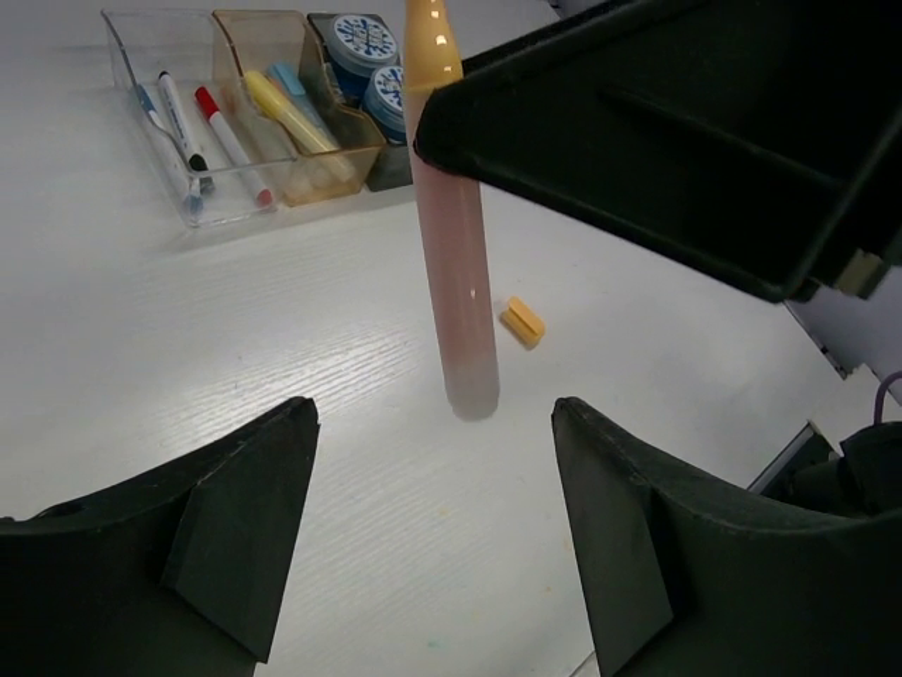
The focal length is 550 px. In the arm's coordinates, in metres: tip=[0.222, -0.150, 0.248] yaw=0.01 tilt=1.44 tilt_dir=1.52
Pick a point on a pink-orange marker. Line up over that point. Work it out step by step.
Pink-orange marker: at (448, 203)
Going straight down, the gripper lands at: (433, 406)
Error right in the image ~ -0.019 m, ignoring height (the point only appears right of the landing spot because of the viewpoint)
Error up in the image ~ 0.016 m
Image right, in the arm's axes = (cos(yaw), sin(yaw)) = (cos(0.01), sin(0.01)) = (1.000, 0.010)
Image up, in the arm's axes = (-sin(yaw), cos(yaw)) = (-0.010, 1.000)
Move = error right * image right + error up * image up = -0.019 * (1.000, 0.010) + 0.016 * (-0.010, 1.000) = (-0.019, 0.016) m
Goal = tip + move = (0.222, -0.150) + (-0.019, 0.016) = (0.203, -0.134) m
Distance to move = sqrt((-0.019)**2 + 0.016**2) = 0.025 m
Lined up before the move (within 0.02 m)? 0.025 >= 0.02, so no
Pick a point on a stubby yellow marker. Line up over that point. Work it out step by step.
Stubby yellow marker: at (517, 318)
Going straight down, the gripper lands at: (433, 406)
Error right in the image ~ 0.168 m
Error up in the image ~ 0.215 m
Image right, in the arm's axes = (cos(yaw), sin(yaw)) = (cos(0.01), sin(0.01)) = (1.000, 0.010)
Image up, in the arm's axes = (-sin(yaw), cos(yaw)) = (-0.010, 1.000)
Move = error right * image right + error up * image up = 0.168 * (1.000, 0.010) + 0.215 * (-0.010, 1.000) = (0.166, 0.217) m
Goal = tip + move = (0.222, -0.150) + (0.166, 0.217) = (0.388, 0.067) m
Distance to move = sqrt(0.166**2 + 0.217**2) = 0.273 m
Lined up before the move (within 0.02 m)? 0.273 >= 0.02, so no
